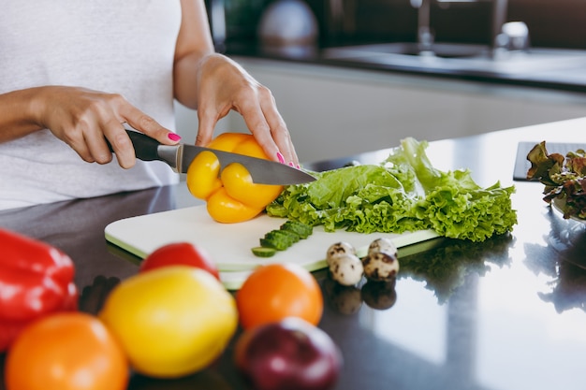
Q: How much does the white cutting board at (237, 238) measure along its longest side? Roughly is fine. Reply in plain English.
A: Somewhere around 33 cm.
Q: How much does the green lettuce at (399, 199) measure along its longest side? Roughly is fine. Reply in plain English.
A: Somewhere around 25 cm.
Q: Width of the yellow bell pepper at (230, 181) please. Roughly is fine. Reply in plain English.
A: That'd be about 8 cm.
Q: How wide is the quail egg at (346, 269), for grasping purposes? Roughly is fine. Reply in plain English.
A: It's about 3 cm across.
Q: How far back from the lens is the quail egg at (346, 269)? Roughly is fine. Reply in plain English.
A: 96 cm, roughly.
